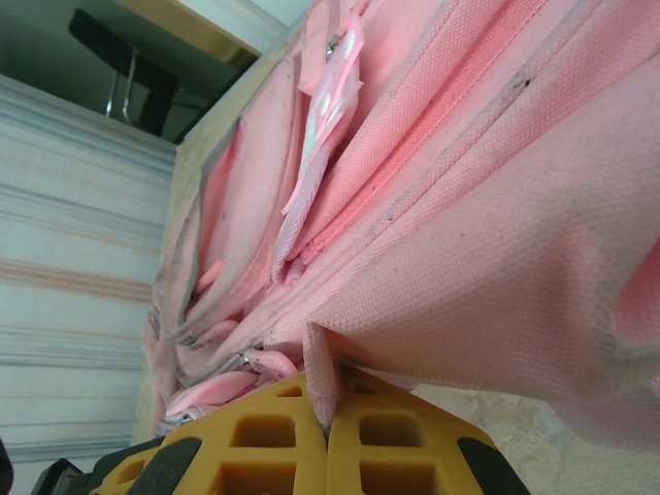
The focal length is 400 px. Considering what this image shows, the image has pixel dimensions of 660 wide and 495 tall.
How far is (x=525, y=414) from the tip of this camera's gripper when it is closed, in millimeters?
133

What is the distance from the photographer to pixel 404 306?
0.073 m

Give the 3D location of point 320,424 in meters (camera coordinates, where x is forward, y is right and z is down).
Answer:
(0.069, -0.002, 0.030)

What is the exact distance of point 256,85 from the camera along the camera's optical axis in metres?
0.487

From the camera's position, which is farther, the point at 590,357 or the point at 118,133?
the point at 118,133

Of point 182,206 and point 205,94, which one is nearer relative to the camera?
point 182,206

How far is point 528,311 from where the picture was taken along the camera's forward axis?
0.069m

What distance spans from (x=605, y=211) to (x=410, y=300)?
3.4 cm

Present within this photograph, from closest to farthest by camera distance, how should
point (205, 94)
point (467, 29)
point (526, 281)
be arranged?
point (526, 281) < point (467, 29) < point (205, 94)

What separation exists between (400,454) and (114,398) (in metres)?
0.650

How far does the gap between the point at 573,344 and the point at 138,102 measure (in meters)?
3.086

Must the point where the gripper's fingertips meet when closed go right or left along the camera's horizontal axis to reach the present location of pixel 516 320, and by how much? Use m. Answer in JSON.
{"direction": "right", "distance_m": 0.031}

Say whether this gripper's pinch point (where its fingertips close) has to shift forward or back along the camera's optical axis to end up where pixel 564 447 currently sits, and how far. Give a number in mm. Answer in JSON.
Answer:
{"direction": "forward", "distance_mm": 76}

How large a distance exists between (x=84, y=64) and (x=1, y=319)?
9.041 feet

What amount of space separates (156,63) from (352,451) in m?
3.090

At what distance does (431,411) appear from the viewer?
0.239 feet

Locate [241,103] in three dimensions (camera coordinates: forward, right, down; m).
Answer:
(0.506, -0.113, -0.180)

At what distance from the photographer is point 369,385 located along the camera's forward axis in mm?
83

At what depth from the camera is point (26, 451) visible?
0.508m

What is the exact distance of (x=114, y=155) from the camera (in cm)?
67.5

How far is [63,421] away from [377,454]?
640 mm

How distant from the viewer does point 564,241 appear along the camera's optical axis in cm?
6.5

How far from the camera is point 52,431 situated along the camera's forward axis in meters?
0.529

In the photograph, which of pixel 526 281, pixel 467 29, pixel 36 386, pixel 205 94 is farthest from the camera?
pixel 205 94

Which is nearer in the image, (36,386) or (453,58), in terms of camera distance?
(453,58)

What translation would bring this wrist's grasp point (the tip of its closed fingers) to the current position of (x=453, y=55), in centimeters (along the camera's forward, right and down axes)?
(8.3, 5.2, -12.0)

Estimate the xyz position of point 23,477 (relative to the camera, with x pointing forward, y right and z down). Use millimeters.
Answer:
(500, -385, 289)
